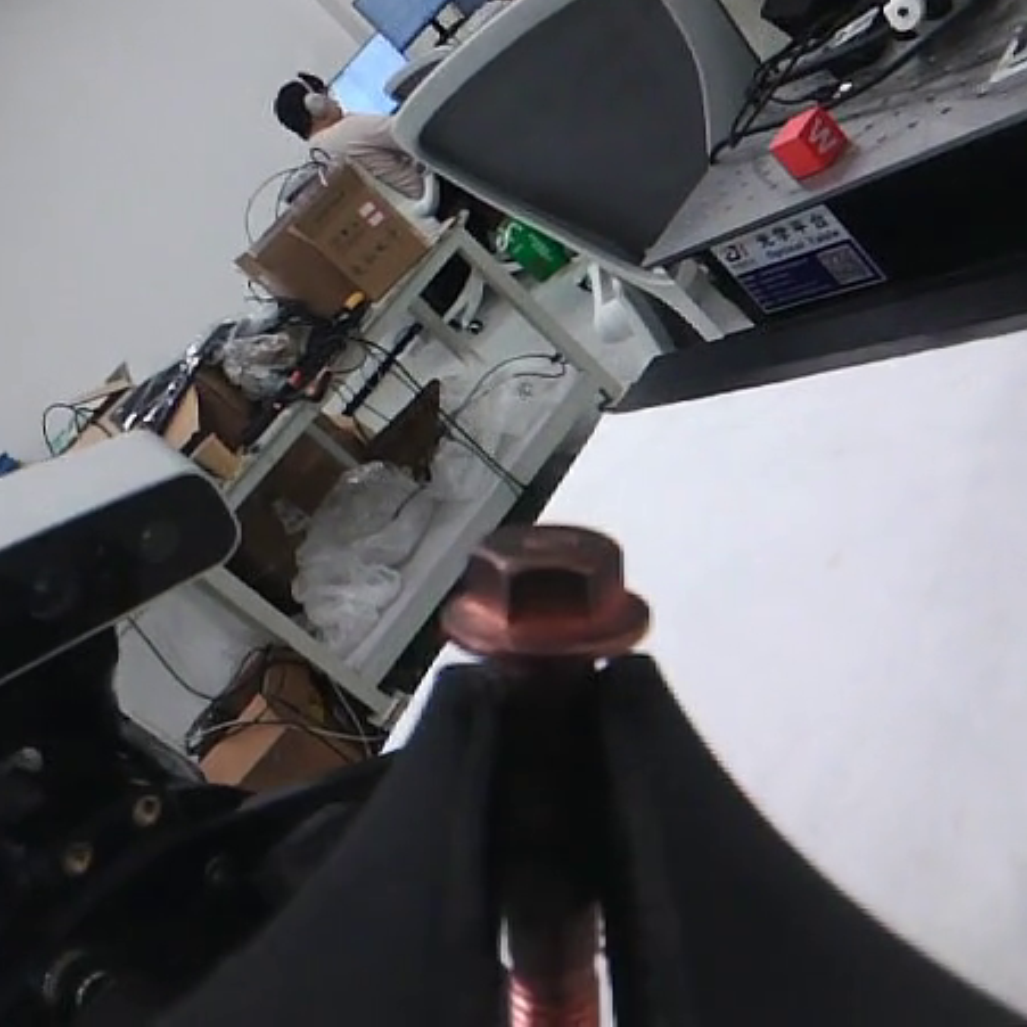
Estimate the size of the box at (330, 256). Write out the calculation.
True size: about 26.3 cm
Endpoints: (293, 295), (386, 201)
Size in the image = sqrt((386 - 293)^2 + (295 - 201)^2) = 132 px
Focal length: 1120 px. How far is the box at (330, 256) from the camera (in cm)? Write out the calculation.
Distance = focal length * true size / size in the image = 1120 * 26.3 / 132 = 223.2 cm
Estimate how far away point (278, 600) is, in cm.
232.5
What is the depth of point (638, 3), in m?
1.015
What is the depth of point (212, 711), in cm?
216.5
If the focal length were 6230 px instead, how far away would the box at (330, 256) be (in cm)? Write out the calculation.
Distance = focal length * true size / size in the image = 6230 * 26.3 / 132 = 1241.3 cm
